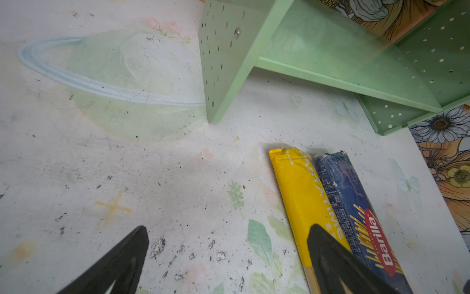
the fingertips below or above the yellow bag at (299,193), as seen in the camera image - Below.
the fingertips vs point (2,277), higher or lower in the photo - Higher.
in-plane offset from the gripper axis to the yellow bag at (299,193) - Right 10.2 cm, down 7.9 cm.
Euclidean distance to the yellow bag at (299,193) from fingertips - 17.4 cm.
